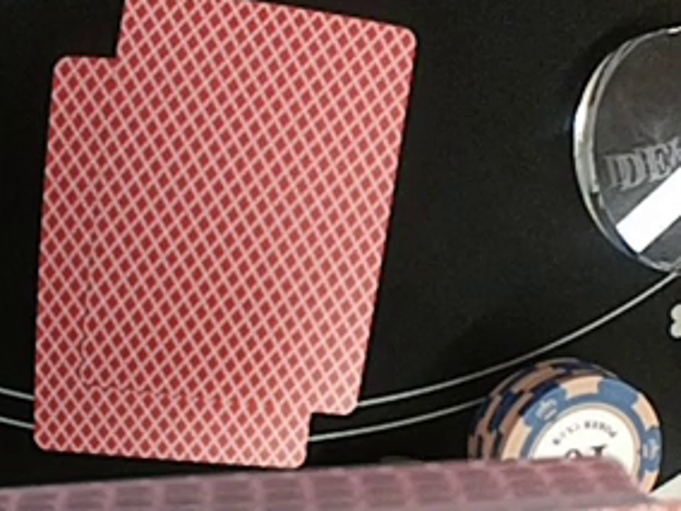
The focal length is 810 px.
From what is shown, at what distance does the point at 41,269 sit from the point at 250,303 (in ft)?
0.15

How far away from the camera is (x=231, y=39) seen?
16.9 centimetres

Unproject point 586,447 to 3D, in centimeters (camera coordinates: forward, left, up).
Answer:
(16.5, -5.3, -4.0)

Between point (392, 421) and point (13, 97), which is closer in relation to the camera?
point (13, 97)

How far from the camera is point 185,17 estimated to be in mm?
167

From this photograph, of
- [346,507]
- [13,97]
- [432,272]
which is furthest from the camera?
[432,272]

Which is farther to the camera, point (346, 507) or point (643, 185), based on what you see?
point (643, 185)

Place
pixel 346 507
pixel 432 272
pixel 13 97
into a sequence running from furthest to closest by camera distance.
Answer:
pixel 432 272 → pixel 13 97 → pixel 346 507

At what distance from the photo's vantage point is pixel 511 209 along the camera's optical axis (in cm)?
18.4

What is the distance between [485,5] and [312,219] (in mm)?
63

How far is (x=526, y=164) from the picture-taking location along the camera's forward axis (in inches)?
7.23

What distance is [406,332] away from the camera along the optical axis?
18.4 cm

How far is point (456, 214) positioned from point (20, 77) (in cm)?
10.1

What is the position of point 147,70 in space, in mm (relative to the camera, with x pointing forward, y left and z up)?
(167, 40, 40)

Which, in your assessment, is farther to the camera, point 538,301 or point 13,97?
point 538,301

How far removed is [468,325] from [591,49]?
72mm

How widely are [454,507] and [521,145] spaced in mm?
143

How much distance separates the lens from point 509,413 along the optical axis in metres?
0.17

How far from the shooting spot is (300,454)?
18.3 cm

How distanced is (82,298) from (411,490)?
13.2 centimetres

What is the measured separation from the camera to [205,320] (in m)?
0.17

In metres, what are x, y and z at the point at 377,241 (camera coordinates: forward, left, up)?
(0.180, -0.008, 0.003)

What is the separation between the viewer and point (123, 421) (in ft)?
0.57
